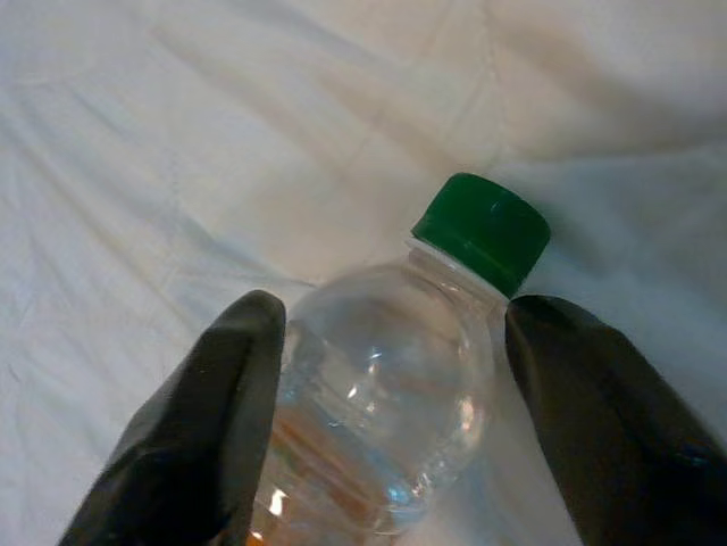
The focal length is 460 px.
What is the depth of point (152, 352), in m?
0.162
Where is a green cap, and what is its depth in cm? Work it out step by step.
Position in the image: (483, 231)
Opposite edges: (435, 197), (536, 262)
Apparent size = √((536 − 435)² + (262 − 197)²) = 120 px
Physical size ≈ 2.6 cm
Depth = focal length × physical size / apparent size = 460 × 2.6 / 120 = 10.0 cm
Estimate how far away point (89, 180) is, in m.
0.178
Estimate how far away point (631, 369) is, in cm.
7.1
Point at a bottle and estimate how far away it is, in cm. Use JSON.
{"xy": [386, 387], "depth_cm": 10.3}
